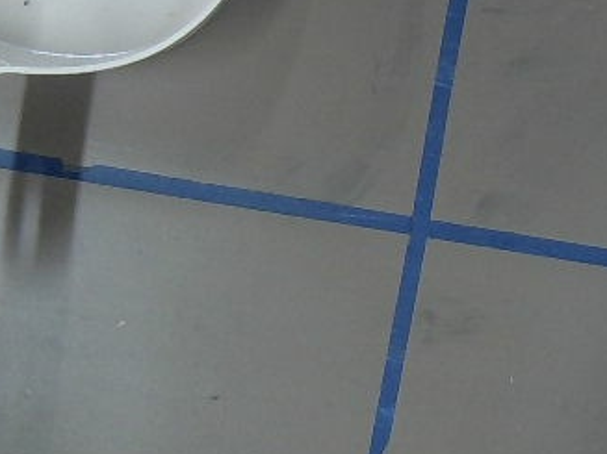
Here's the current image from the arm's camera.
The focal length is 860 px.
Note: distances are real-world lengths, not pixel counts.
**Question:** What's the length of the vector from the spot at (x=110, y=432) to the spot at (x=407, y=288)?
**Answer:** Close to 17.7 centimetres.

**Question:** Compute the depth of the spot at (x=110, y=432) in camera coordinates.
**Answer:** 47.3 centimetres from the camera.

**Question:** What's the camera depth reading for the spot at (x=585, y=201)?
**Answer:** 45.4 centimetres or so.

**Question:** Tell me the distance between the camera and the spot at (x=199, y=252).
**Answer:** 46.3 centimetres.

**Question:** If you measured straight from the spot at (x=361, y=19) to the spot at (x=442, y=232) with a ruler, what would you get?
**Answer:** 12.1 centimetres or so.

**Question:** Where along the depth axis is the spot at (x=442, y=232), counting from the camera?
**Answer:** Maybe 45.8 centimetres.

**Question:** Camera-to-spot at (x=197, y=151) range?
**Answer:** Roughly 45.8 centimetres from the viewpoint.

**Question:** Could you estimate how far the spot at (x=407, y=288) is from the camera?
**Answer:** That's 46.2 centimetres.

